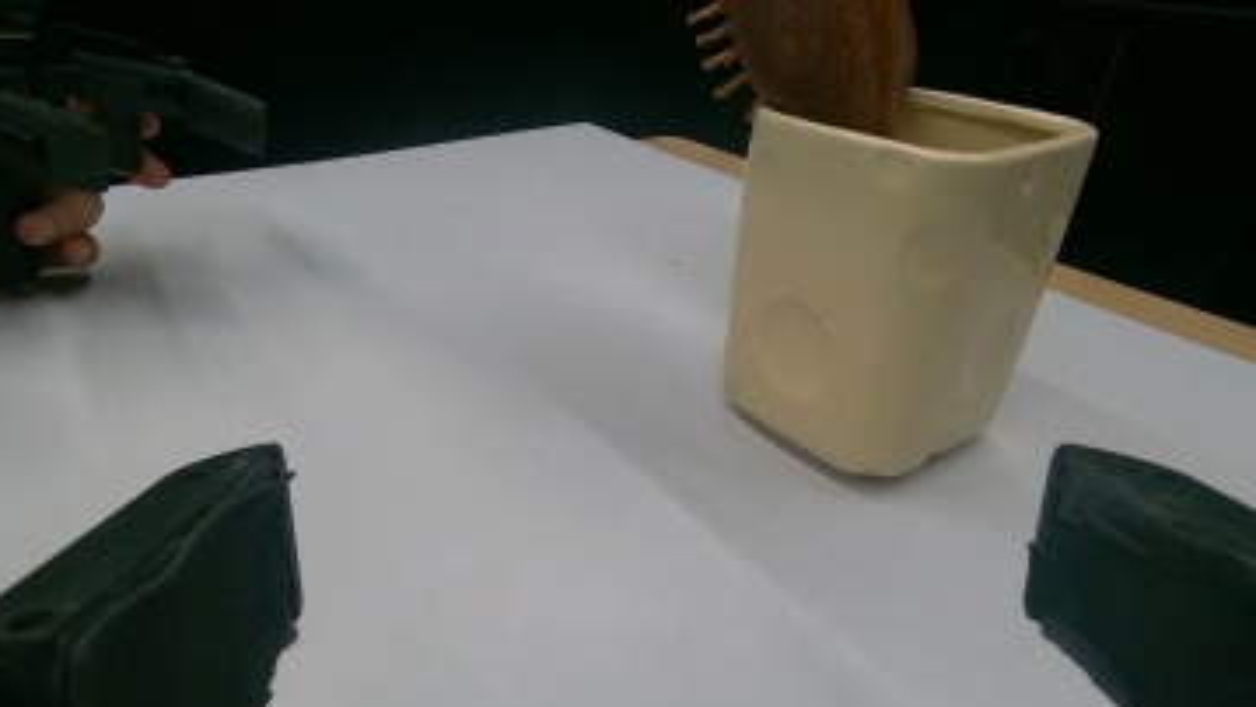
Q: Which half of the frame is the worse place to drop a tool that must not touch the hairbrush, left or right?
A: right
Q: If a horizontal line sweeps up the photo from its bottom edge, which would it touch first, the cup or the hairbrush?
A: the cup
Q: In a top-to-bottom list of what's in the photo, would the cup be placed ahead of the hairbrush?
A: no
